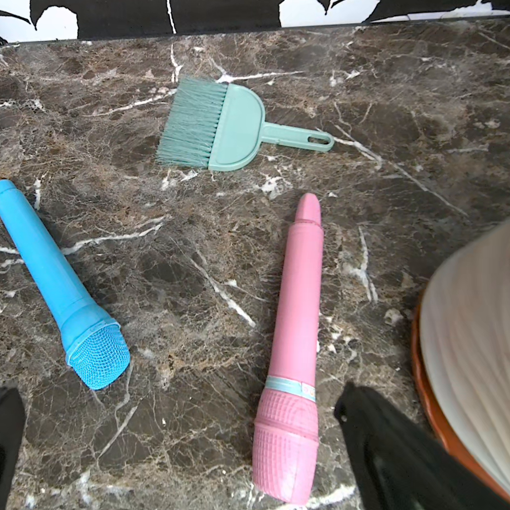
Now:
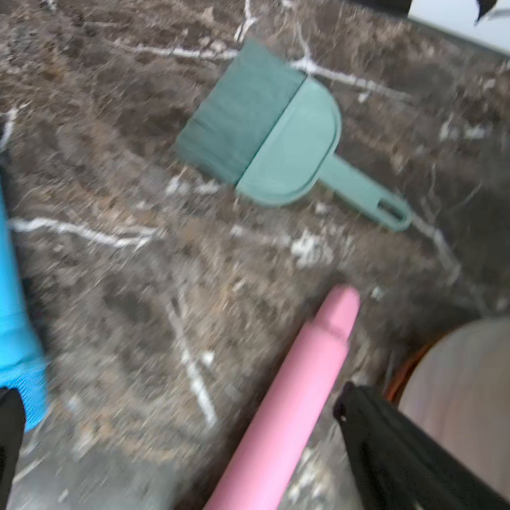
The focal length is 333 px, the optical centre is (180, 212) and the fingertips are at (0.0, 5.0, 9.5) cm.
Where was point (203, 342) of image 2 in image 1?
[225, 274]
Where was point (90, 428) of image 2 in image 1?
[166, 366]
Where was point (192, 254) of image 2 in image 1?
[195, 221]
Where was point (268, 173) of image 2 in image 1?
[226, 150]
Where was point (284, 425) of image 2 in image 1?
[298, 294]
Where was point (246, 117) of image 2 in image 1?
[198, 122]
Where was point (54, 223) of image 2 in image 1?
[90, 240]
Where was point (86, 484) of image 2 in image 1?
[178, 406]
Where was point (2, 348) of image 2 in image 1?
[83, 316]
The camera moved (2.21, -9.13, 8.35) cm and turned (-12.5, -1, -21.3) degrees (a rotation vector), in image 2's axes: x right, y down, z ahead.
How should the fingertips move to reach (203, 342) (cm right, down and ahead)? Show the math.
Same point in image 1: (225, 274)
Lens distortion: small
With the camera's turn undone = (225, 274) rotated by (12.5, 1, 21.3) degrees = (218, 215)
Parallax in y = 215 - 342 = -127 px
Pixels from centre = 215 - 212 = 3 px
Depth = (focal length * move down - pixels from centre * move ahead) / parallax = (333 * (-9.13) - 3 * 8.35) / (-127) = (-3040.29 - 25.05) / (-127) = -3065.34 / (-127) = 24.1 cm
Right of the camera ≈ 1.6 cm
Down from the camera ≈ 8.8 cm
Offset = (right, down, depth) - fingertips = (1.6, 8.8, 24.1) - (0.0, 5.0, 9.5) = (1.6, 3.8, 14.6) cm
If I closed now, would that point be between the fingertips? no
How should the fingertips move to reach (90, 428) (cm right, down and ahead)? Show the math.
Same point in image 1: (166, 366)
Lens distortion: small
With the camera's turn undone = (166, 366) rotated by (12.5, 1, 21.3) degrees = (134, 273)
Parallax in y = 273 - 428 = -155 px
Pixels from centre = 273 - 212 = 61 px
Depth = (focal length * move down - pixels from centre * move ahead) / parallax = (333 * (-9.13) - 61 * 8.35) / (-155) = (-3040.29 - 509.35) / (-155) = -3549.64 / (-155) = 22.9 cm
Right of the camera ≈ -6.2 cm
Down from the camera ≈ 13.9 cm
Offset = (right, down, depth) - fingertips = (-6.2, 13.9, 22.9) - (0.0, 5.0, 9.5) = (-6.2, 8.9, 13.4) cm
If I closed now, would that point be between the fingertips? no
